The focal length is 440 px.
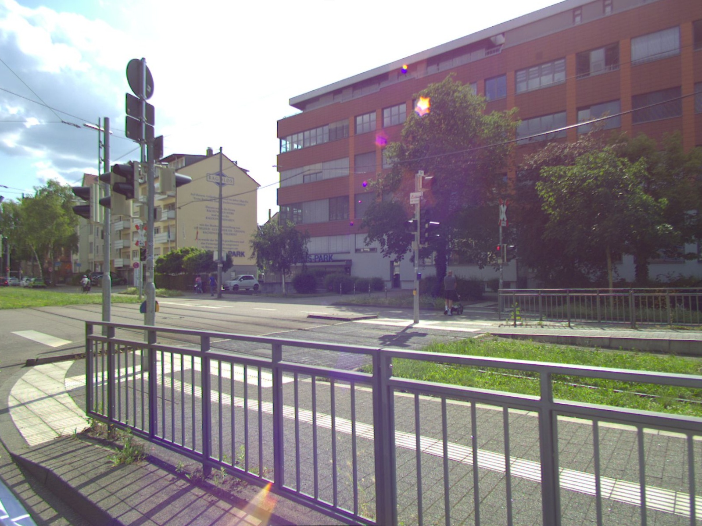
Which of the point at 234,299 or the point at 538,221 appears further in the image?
the point at 234,299

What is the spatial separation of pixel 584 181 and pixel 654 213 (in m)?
2.70

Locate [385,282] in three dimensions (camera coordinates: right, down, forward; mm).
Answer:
(3501, 1917, 45204)

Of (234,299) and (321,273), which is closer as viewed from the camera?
(234,299)

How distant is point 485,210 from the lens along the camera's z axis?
2492 cm

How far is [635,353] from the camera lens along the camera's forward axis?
335 inches

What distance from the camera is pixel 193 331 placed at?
11.7 meters

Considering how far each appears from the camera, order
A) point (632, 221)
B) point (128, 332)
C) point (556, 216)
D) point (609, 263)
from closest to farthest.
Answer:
point (128, 332) → point (632, 221) → point (556, 216) → point (609, 263)

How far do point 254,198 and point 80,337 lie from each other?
54.8m

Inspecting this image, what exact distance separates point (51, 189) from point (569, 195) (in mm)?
66930

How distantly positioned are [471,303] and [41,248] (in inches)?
2797

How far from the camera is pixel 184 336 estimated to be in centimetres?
1072

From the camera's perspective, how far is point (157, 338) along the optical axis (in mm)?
10661

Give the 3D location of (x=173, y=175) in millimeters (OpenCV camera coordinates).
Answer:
(-2782, -1339, 6751)

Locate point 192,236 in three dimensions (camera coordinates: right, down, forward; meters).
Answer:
(-20.74, -3.44, 56.35)

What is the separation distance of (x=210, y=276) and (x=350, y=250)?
18.1 meters

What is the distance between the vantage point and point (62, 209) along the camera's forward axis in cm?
6308

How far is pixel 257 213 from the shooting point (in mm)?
63854

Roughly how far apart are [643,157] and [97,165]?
24102 millimetres

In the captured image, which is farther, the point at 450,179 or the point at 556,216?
the point at 450,179

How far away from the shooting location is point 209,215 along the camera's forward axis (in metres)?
58.2

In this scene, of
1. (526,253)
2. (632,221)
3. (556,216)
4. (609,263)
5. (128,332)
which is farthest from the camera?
(526,253)

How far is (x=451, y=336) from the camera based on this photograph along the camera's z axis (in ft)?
35.5
